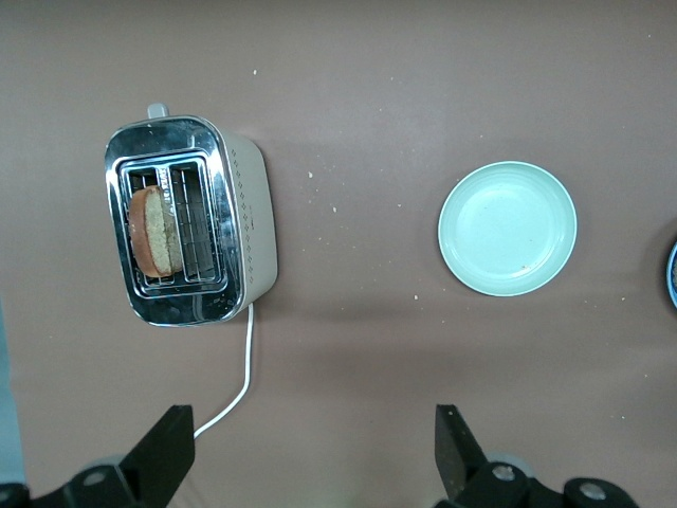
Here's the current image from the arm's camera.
For my depth test, please say which of the point at x=169, y=476 and the toaster at x=189, y=217 is the farther object. Use a full sentence.
Given the point at x=169, y=476 and the toaster at x=189, y=217, the farther one from the lens is the toaster at x=189, y=217.

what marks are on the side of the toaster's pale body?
rows of small dark holes or dots

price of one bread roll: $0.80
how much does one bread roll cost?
one bread roll costs $0.80.

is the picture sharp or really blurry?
mostly sharp

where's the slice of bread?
the bread is sitting in one of the toaster's slots.

